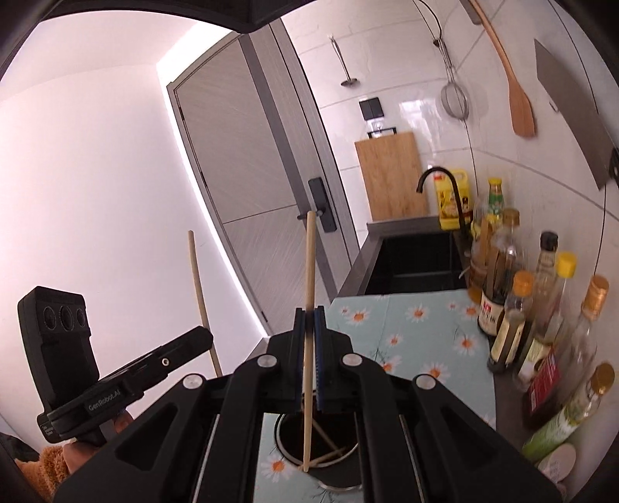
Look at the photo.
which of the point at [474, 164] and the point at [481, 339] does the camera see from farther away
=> point at [474, 164]
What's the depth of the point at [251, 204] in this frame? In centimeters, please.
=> 132.8
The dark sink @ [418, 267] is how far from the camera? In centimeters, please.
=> 96.2
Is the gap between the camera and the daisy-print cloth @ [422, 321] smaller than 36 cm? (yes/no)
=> no
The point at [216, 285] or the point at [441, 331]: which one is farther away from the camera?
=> point at [216, 285]
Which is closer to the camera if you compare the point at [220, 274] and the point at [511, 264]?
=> point at [511, 264]
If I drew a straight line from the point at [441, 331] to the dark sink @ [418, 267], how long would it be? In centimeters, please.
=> 56.6
